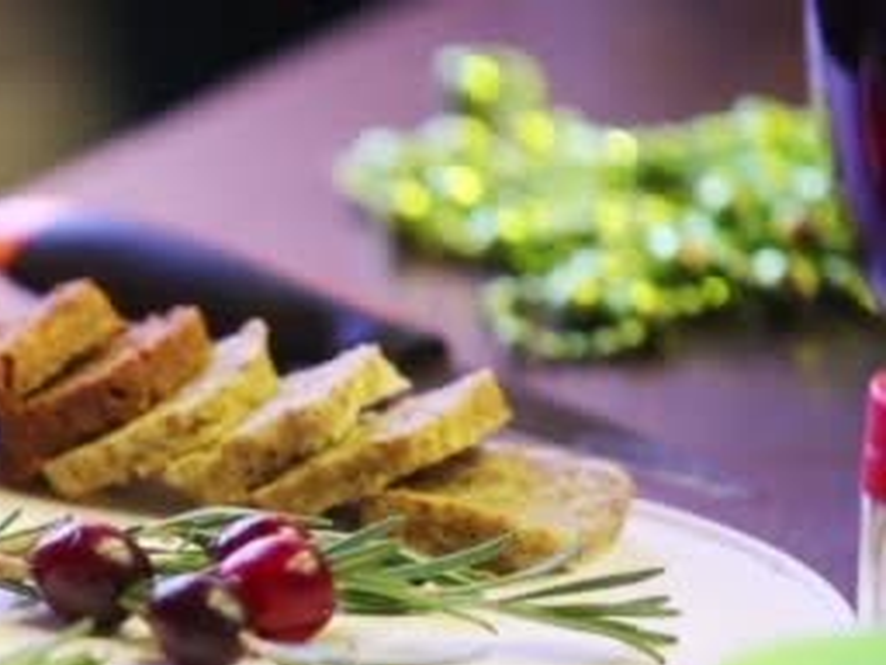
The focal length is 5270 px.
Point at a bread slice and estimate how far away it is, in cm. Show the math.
Position in the image: (510, 503)
Endpoints: (358, 507), (628, 500)
Apparent size = √((628 - 358)² + (507 - 500)²) = 270 px
Real size ≈ 4.4 cm
Distance = focal length · real size / apparent size = 5270 · 4.4 / 270 = 85.9 cm
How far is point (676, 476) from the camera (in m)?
0.892
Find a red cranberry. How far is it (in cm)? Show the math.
Position in the image: (88, 569)
Endpoints: (32, 559), (143, 580)
Apparent size = √((143 - 32)² + (580 - 559)²) = 113 px
Real size ≈ 1.7 cm
Distance = focal length · real size / apparent size = 5270 · 1.7 / 113 = 79.3 cm
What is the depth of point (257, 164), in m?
1.103
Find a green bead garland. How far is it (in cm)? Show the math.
Position in the image: (610, 206)
Endpoints: (340, 164), (853, 247)
Apparent size = √((853 - 340)² + (247 - 164)²) = 520 px
Real size ≈ 10.3 cm
Distance = focal length · real size / apparent size = 5270 · 10.3 / 520 = 104.4 cm
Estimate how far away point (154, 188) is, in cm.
108.3
